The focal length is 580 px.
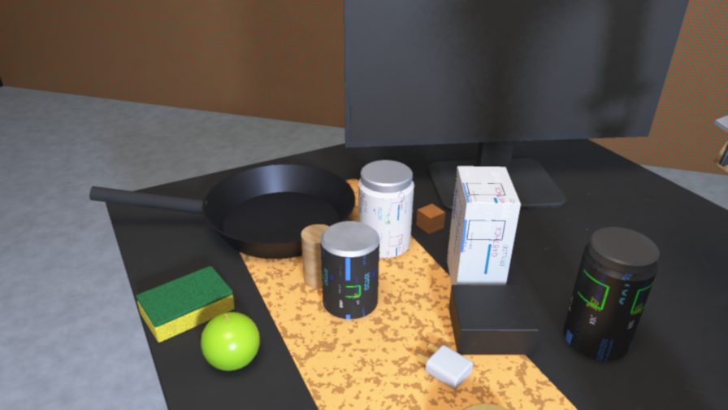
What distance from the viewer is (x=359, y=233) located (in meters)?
0.722

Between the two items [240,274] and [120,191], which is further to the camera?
[120,191]

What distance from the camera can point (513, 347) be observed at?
0.691 meters

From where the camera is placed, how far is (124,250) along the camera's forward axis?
872 millimetres

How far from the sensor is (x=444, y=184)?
1033 millimetres

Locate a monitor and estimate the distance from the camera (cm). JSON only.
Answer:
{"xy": [504, 78], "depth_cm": 93.7}

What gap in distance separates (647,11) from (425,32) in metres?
0.352

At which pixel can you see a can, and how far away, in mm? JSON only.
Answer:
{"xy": [350, 269], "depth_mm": 698}

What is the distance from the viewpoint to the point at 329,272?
0.713 m

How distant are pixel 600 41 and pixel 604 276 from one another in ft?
1.503

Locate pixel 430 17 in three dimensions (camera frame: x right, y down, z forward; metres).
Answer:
(0.100, -0.283, 0.872)

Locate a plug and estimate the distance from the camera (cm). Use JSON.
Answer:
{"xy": [447, 365], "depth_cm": 65.8}

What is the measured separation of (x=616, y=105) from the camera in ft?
3.230

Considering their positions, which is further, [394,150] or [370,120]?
[394,150]

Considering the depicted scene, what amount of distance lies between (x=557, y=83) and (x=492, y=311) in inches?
17.49

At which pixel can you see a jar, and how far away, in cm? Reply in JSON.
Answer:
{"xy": [610, 293], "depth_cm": 63.8}

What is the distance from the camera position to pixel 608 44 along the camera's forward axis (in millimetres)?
925

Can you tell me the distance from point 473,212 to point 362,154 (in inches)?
19.03

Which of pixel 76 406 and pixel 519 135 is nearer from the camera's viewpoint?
pixel 519 135

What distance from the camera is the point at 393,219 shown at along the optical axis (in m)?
0.816

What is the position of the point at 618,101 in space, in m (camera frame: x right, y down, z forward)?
(0.434, -0.176, 0.981)
